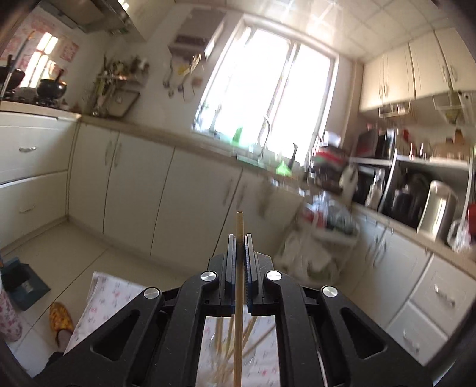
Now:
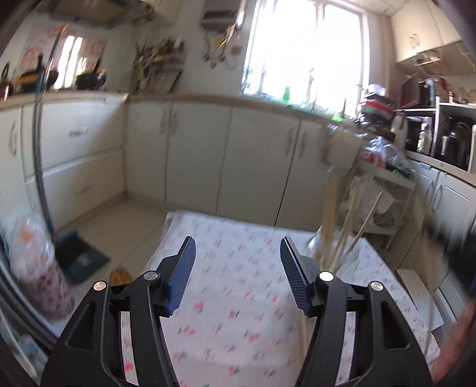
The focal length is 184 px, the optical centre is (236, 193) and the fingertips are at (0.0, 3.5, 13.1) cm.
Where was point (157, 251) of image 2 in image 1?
[83, 315]
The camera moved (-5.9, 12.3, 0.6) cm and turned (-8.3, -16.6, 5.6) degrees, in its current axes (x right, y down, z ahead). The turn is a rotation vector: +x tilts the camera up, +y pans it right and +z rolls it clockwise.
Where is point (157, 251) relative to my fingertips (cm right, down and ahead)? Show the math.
In image 1: (83, 315)
Lens distortion: too large to triangulate
Estimated depth ≈ 29.7 cm
Right of the camera ≈ -14.3 cm
Down from the camera ≈ 10.3 cm
From the fingertips = (right, down, depth) - fingertips = (-14.3, 10.3, 29.7) - (0.0, 3.5, 13.1) = (-14.3, 6.8, 16.6) cm
Is that point where the fingertips would close? no
